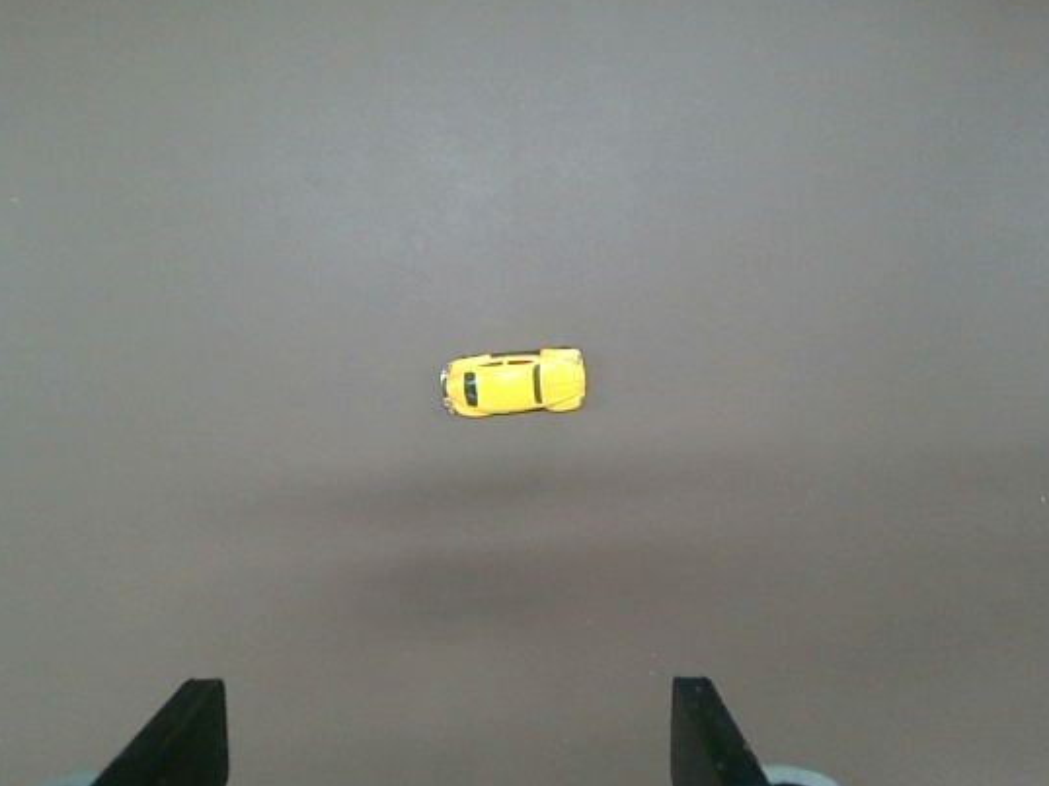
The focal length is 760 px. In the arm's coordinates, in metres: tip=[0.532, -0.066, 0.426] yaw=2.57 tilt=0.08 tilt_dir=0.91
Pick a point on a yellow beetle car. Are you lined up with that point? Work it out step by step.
Yellow beetle car: at (513, 381)
Where the gripper would land: (489, 397)
Error right in the image: about 0.019 m
Error up in the image: about 0.012 m
Image right, in the arm's axes = (cos(yaw), sin(yaw)) = (cos(2.57), sin(2.57)) = (-0.841, 0.541)
Image up, in the arm's axes = (-sin(yaw), cos(yaw)) = (-0.541, -0.841)
Move = error right * image right + error up * image up = 0.019 * (-0.841, 0.541) + 0.012 * (-0.541, -0.841) = (-0.022, 0.000) m
Target = tip + move = (0.532, -0.066) + (-0.022, 0.000) = (0.510, -0.066) m
Distance to move = sqrt((-0.022)^2 + 0.000^2) = 0.022 m
Lined up (within 0.02 m)? 0.022 >= 0.02, so no
